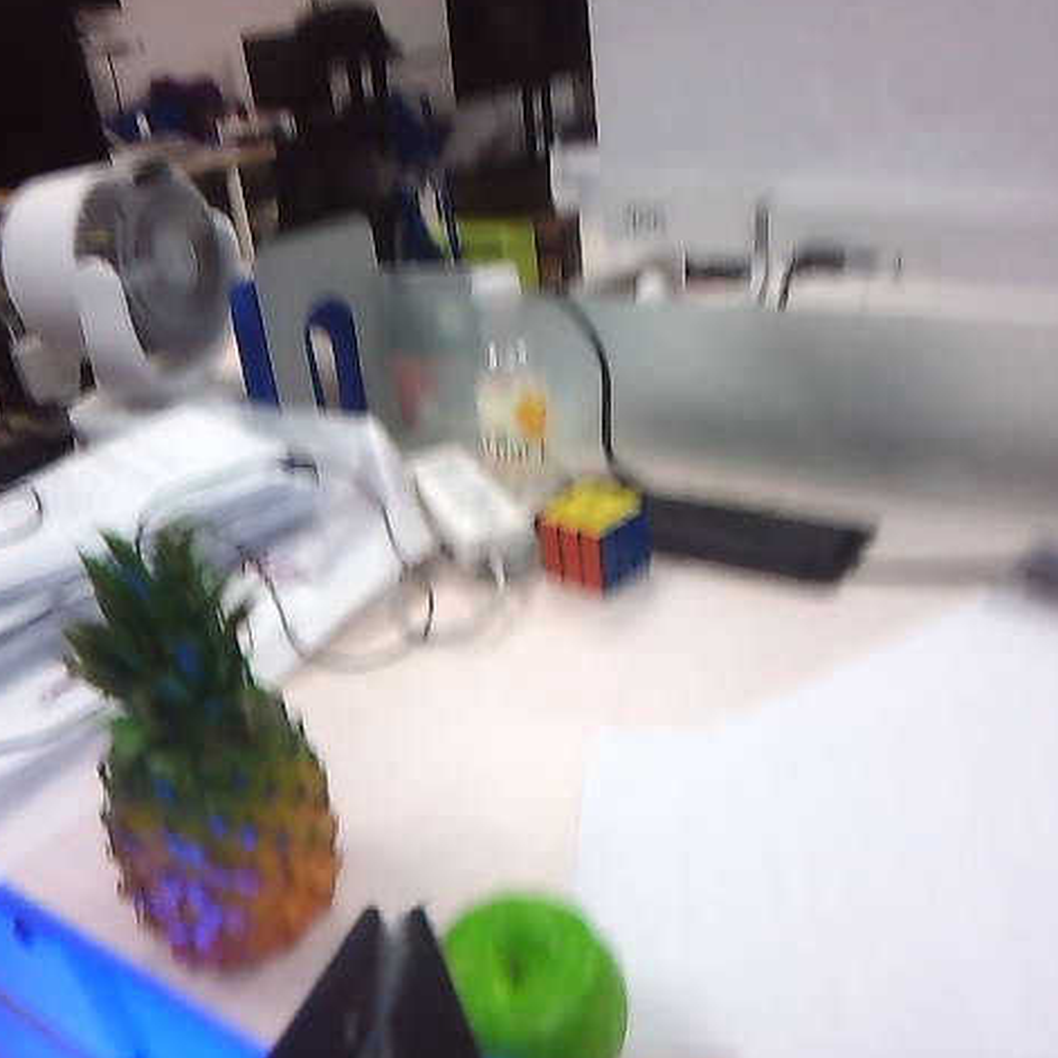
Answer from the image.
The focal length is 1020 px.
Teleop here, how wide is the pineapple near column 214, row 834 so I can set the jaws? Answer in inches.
3.4 in
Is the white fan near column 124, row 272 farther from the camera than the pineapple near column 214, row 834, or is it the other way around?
The white fan
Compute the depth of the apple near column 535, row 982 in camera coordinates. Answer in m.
0.375 m
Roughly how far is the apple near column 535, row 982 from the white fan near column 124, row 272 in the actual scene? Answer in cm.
83.4 cm
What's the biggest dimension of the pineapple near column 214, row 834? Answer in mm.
207 mm
